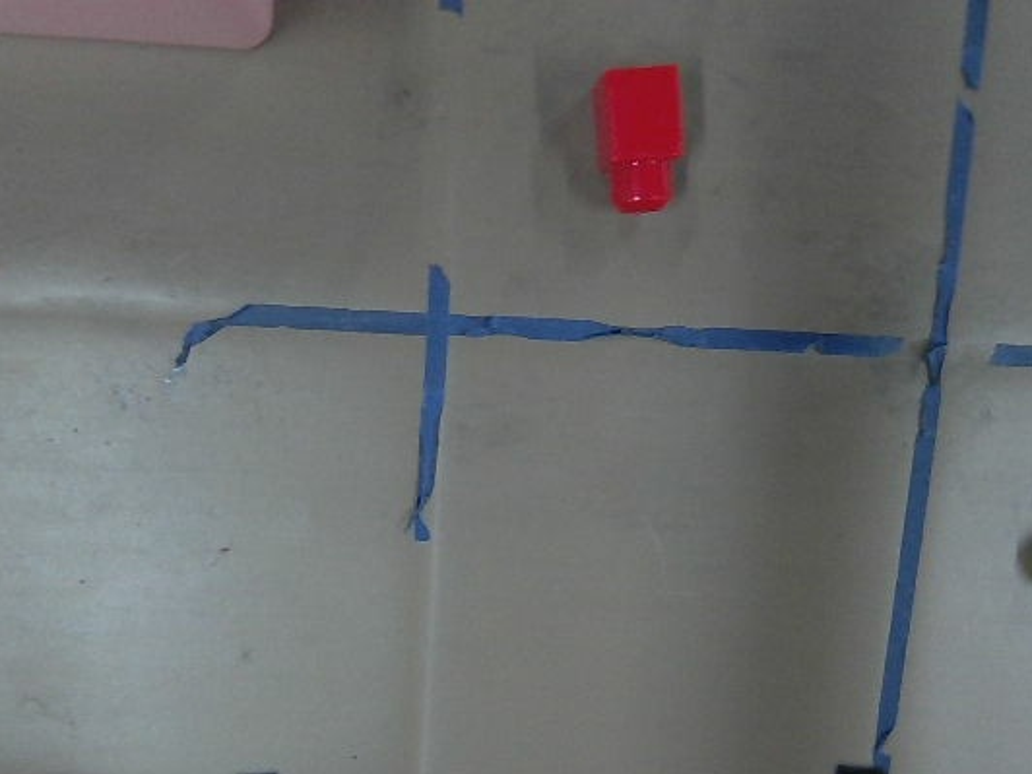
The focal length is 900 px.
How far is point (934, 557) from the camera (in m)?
0.448
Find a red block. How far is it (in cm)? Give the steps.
Location: (639, 107)
Opposite edges: (635, 69), (646, 210)
Apparent size = sqrt((646 - 635)^2 + (210 - 69)^2) = 141 px
True size: about 5.7 cm
Depth = focal length * true size / apparent size = 900 * 5.7 / 141 = 36.4 cm
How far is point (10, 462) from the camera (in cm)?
41.4
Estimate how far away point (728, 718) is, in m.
0.455
